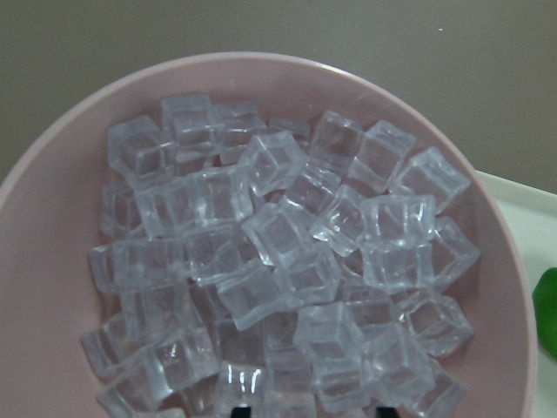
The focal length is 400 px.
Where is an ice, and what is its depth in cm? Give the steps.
Pixel: (428, 174)
Edges: (406, 162), (449, 203)
Size in the image = √((449 - 406)² + (203 - 162)²) = 59 px
Physical size ≈ 2.6 cm
Depth = focal length · physical size / size in the image = 400 · 2.6 / 59 = 17.6 cm
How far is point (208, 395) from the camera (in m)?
0.172
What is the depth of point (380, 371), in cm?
16.5
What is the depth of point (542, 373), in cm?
25.1
